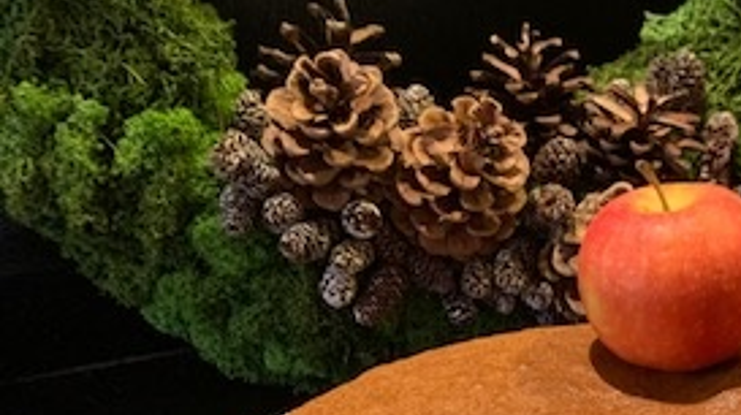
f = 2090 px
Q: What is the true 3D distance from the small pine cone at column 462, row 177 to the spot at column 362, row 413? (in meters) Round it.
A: Looks like 0.11m.
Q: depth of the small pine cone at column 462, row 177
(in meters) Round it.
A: It's about 0.70m away.
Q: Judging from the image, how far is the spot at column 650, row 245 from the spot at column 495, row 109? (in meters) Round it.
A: Close to 0.11m.
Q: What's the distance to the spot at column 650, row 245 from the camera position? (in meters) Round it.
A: Close to 0.63m.
